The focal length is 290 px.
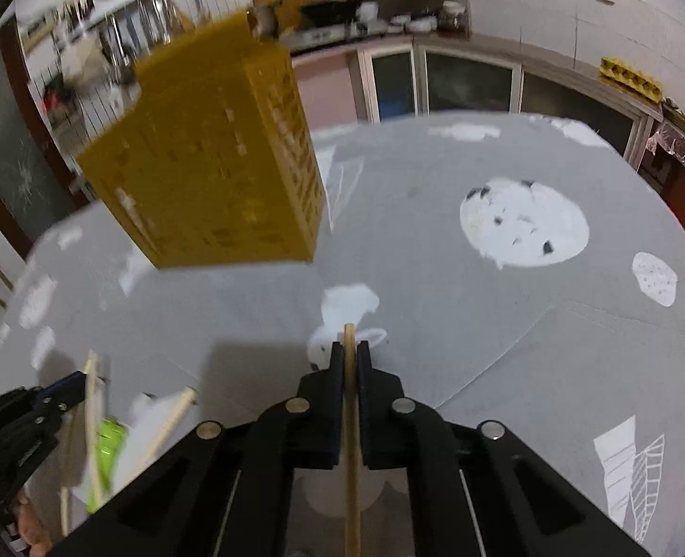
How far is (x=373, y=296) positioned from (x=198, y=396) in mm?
119

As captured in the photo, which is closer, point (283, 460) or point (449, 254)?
point (283, 460)

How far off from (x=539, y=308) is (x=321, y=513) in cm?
15.7

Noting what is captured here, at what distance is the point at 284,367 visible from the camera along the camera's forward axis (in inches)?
5.84

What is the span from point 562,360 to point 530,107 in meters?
1.140

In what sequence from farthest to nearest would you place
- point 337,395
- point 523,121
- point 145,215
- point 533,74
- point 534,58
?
point 533,74 → point 534,58 → point 523,121 → point 145,215 → point 337,395

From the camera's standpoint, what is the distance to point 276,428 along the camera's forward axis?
0.064 metres

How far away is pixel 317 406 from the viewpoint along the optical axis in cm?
7.6

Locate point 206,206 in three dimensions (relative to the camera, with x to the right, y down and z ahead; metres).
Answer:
(-0.084, -0.044, 0.161)

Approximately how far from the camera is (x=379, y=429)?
0.223ft

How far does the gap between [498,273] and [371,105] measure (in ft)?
4.075

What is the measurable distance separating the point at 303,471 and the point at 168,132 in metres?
0.183

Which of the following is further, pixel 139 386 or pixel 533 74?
pixel 533 74

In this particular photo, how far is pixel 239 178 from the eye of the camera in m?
0.145

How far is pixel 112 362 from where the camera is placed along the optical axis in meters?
0.167

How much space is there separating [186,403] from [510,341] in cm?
18.4

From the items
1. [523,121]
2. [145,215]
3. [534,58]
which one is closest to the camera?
[145,215]

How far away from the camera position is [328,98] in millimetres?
1056

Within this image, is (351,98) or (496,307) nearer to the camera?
(496,307)

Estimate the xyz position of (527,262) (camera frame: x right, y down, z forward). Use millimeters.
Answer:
(118, -9, 157)

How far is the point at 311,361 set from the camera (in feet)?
0.486

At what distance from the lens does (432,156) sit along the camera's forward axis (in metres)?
0.237

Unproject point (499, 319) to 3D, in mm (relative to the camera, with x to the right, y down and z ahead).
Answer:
(85, 23, 141)
